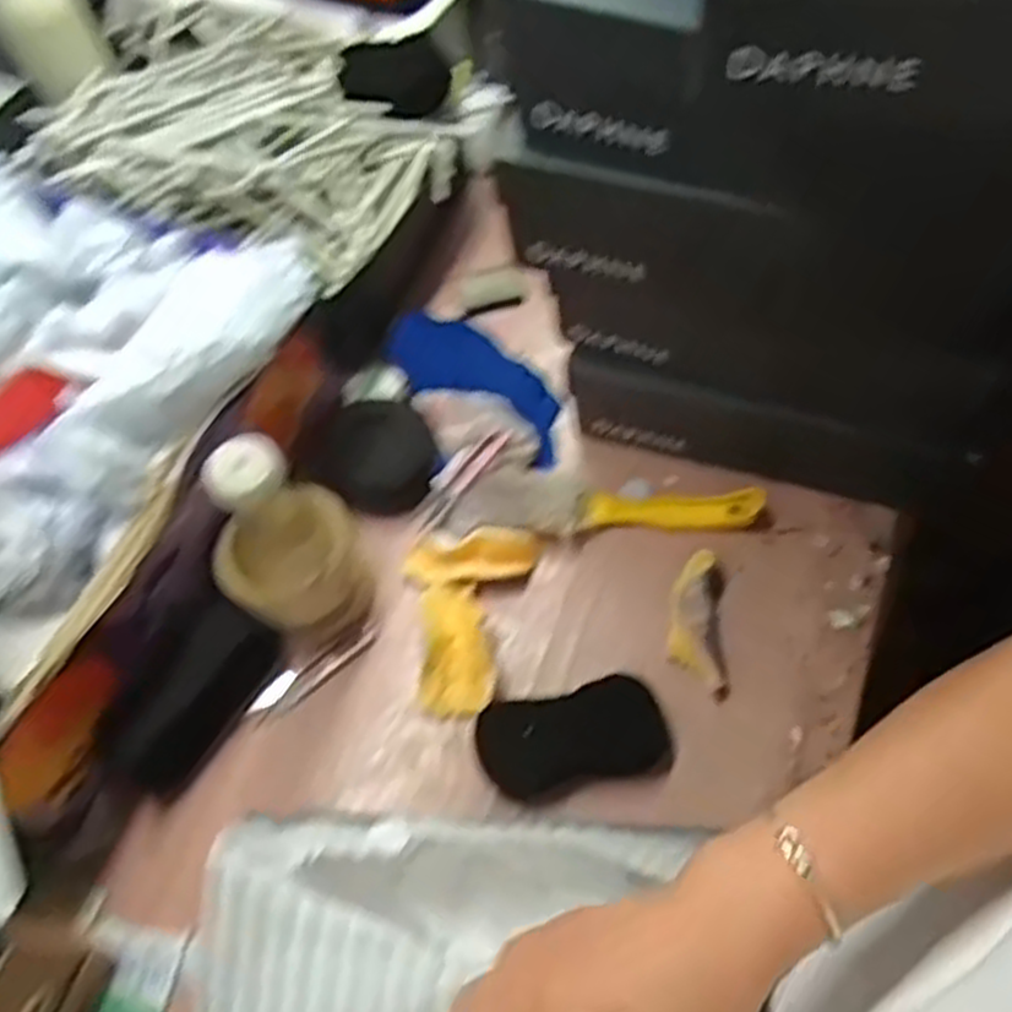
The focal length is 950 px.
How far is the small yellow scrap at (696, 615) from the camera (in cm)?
68.8
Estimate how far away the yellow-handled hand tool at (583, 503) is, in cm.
72.8
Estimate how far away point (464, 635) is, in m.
0.679
